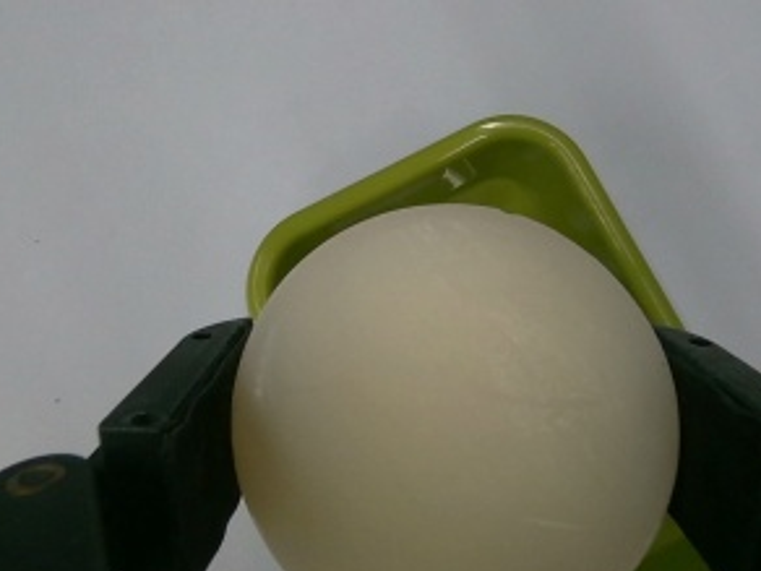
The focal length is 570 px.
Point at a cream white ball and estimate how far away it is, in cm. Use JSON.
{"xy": [457, 405], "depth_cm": 6.9}
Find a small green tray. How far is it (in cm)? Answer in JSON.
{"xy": [509, 165], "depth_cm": 15.4}
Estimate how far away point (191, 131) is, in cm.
18.4
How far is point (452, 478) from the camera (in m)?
0.068
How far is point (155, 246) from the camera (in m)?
0.180
